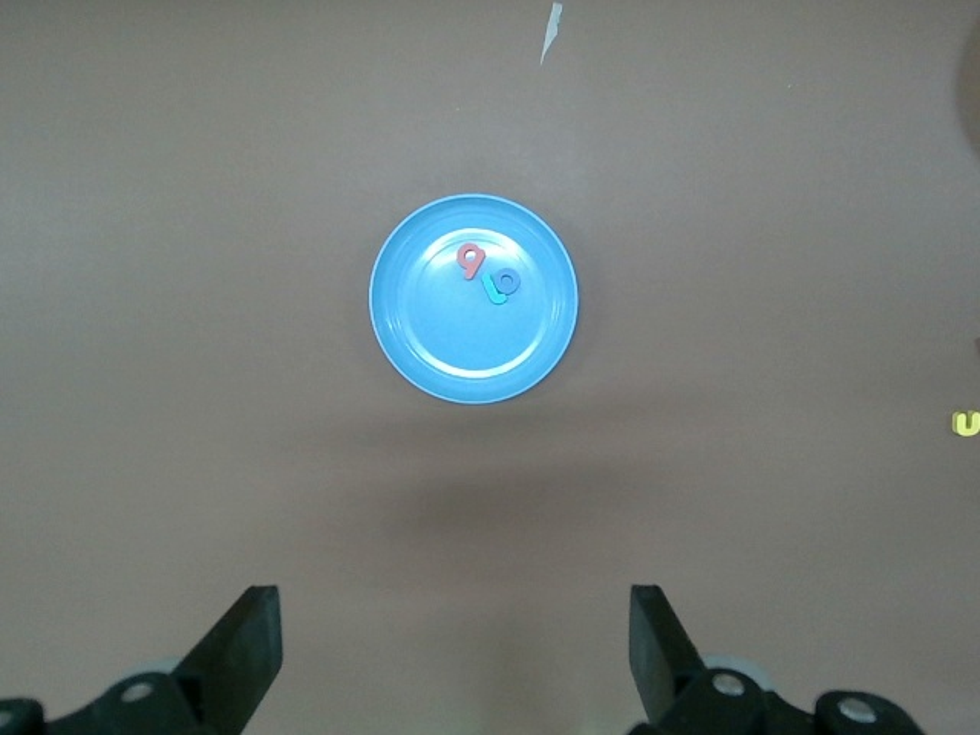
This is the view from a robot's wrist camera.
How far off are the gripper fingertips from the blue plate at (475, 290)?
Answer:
Approx. 434mm.
